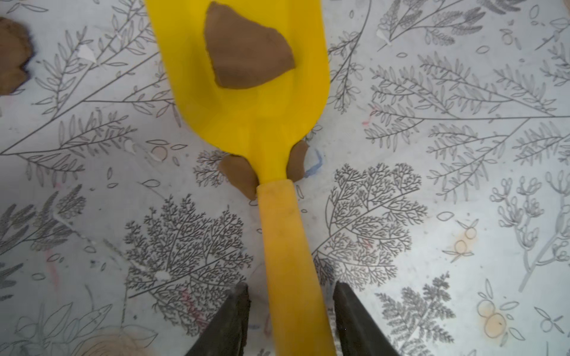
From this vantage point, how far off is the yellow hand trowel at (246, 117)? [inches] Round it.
4 in.
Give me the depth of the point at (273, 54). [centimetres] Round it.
9 cm.
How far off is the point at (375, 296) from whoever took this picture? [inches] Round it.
4 in.
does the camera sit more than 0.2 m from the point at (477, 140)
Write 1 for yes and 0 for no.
0
